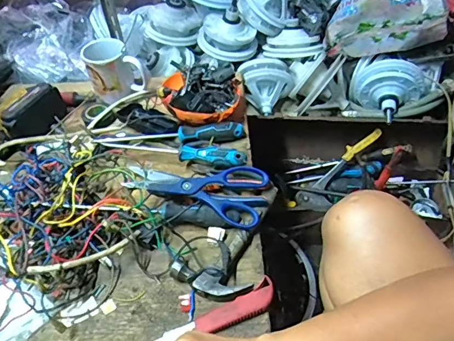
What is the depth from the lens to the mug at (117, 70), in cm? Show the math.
Edges: (96, 39), (121, 98)
True size parallel to the image plane ≈ 12.4 cm
Size in pixels = √((121 - 96)² + (98 - 39)²) = 64 px
Focal length ≈ 420 px
Depth = focal length × true size / size in pixels = 420 × 12.4 / 64 = 81.4 cm
